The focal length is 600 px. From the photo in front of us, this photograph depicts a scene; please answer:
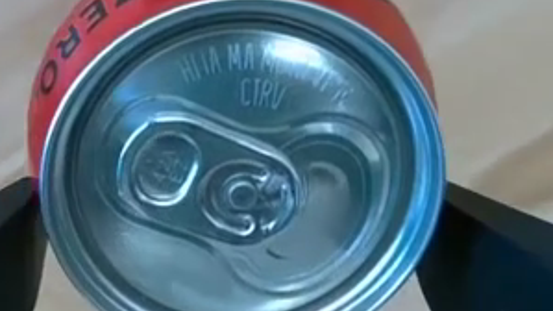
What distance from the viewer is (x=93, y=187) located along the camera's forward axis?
0.279ft

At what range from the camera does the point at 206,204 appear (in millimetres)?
87

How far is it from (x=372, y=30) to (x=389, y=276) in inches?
1.46

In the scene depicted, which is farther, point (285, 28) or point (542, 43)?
point (542, 43)

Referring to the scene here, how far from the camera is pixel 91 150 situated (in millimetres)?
83

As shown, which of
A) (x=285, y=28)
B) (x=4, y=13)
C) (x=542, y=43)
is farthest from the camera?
(x=542, y=43)

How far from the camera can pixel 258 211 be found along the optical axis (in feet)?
0.290

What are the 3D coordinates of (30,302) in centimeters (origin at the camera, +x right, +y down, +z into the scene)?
(-4.0, 2.4, 9.4)

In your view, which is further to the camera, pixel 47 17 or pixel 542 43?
pixel 542 43

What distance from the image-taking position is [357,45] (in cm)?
8.0

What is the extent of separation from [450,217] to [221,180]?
0.036 m

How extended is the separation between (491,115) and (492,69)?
17mm

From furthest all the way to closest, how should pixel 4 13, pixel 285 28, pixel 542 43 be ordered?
pixel 542 43
pixel 4 13
pixel 285 28

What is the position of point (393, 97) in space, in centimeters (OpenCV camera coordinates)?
(1.5, -0.8, 8.4)

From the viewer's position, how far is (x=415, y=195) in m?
0.090

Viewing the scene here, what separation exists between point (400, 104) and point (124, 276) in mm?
47

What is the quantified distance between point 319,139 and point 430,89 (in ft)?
0.055

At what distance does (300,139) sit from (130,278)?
3.3cm

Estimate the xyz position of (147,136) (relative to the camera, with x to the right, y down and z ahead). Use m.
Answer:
(-0.018, -0.003, 0.082)

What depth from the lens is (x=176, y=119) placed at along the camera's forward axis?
81mm

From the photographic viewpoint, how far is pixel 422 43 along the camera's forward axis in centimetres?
20.7

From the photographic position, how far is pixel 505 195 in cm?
23.7

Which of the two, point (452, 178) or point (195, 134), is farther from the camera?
point (452, 178)
